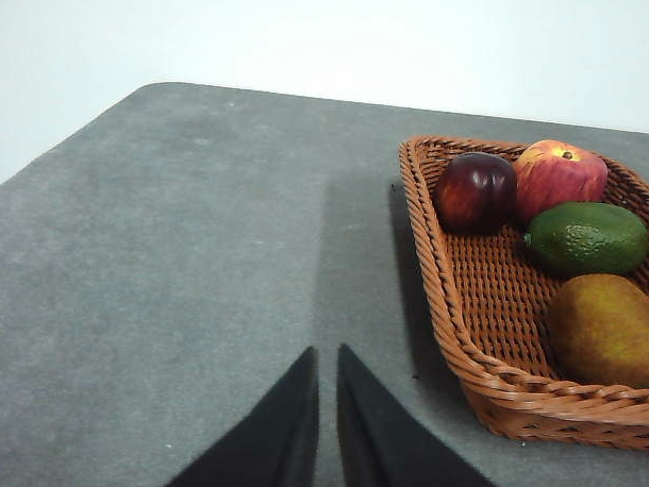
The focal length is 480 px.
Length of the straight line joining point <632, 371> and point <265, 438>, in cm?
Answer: 22.4
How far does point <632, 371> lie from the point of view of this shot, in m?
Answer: 0.235
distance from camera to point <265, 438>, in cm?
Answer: 8.0
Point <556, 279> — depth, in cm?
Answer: 34.6
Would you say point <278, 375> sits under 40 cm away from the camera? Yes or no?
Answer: yes
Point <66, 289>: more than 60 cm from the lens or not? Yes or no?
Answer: no
